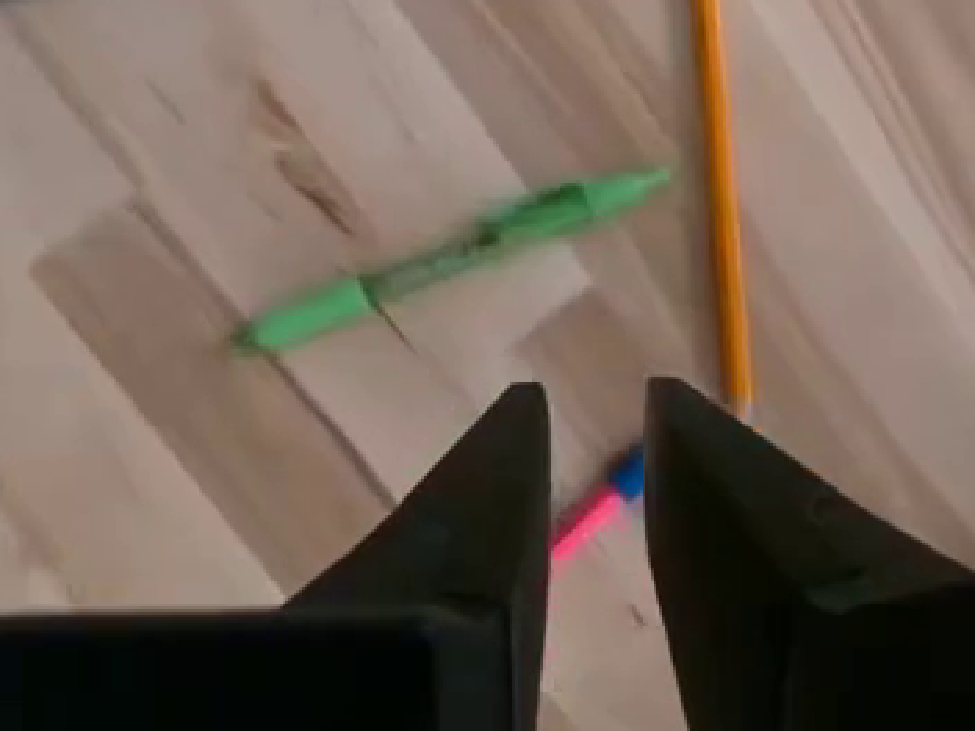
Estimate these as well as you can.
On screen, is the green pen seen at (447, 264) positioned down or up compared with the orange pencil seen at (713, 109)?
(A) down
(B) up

A

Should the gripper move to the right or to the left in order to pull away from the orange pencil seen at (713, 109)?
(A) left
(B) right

A

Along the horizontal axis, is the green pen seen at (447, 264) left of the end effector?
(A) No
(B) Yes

B

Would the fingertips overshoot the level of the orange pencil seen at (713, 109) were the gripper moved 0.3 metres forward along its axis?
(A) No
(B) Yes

B

